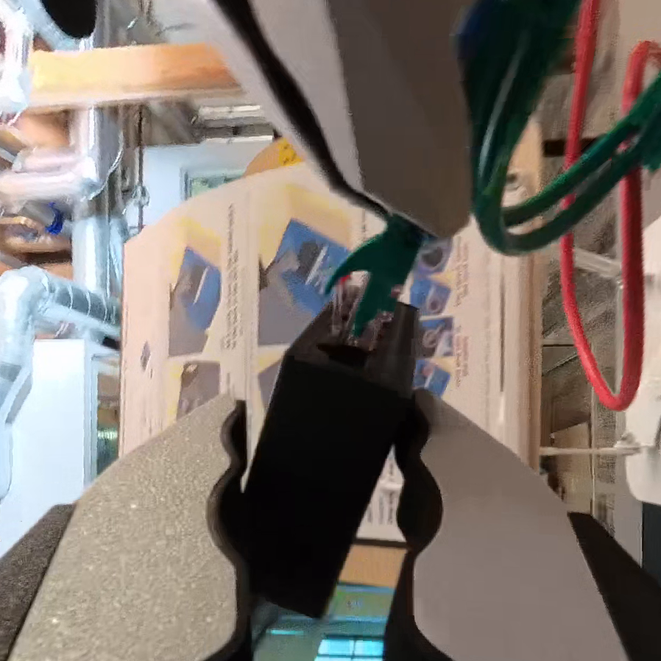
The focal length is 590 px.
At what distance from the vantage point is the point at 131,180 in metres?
4.41

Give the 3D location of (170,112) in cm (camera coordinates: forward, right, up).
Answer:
(451.8, -111.6, 145.6)

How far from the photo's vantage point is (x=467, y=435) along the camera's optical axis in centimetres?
11.0

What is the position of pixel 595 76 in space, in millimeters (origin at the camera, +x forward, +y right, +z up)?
(1021, 418, 381)

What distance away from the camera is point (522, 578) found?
76 mm

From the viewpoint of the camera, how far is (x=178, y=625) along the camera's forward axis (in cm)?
6.8

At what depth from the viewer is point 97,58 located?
126.50 inches

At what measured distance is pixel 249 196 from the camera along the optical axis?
50.5 centimetres

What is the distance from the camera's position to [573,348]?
3081mm

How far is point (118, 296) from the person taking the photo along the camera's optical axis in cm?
387.9

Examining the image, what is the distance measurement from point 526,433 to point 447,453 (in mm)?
284

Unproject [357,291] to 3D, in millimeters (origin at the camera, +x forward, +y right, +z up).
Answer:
(135, 6, 7)

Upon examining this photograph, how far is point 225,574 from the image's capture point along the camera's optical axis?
0.249 ft
